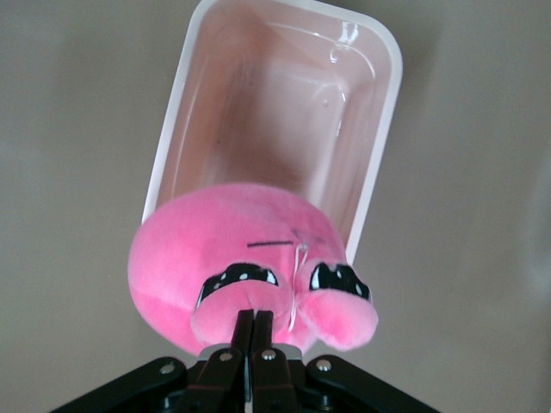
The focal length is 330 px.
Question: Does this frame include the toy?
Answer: yes

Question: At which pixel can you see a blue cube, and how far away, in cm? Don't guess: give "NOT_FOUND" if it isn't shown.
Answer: NOT_FOUND

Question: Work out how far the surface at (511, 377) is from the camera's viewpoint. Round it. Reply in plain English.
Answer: Close to 53 cm.

